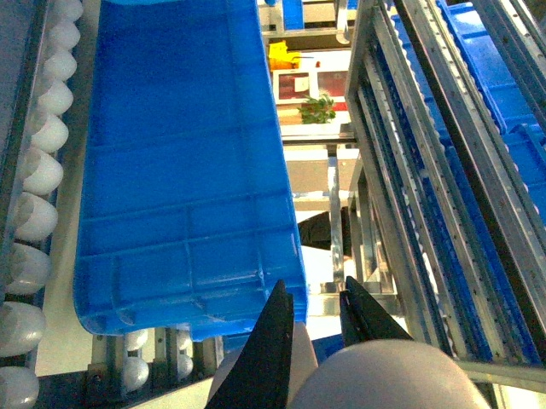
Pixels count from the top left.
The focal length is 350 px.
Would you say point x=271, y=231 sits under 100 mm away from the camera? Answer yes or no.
no

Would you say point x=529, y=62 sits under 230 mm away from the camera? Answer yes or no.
no

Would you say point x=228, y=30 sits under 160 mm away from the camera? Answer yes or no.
no

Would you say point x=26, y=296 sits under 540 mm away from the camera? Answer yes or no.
yes

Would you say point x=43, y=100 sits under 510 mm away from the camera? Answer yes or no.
yes

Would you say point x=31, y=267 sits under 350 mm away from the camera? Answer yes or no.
yes

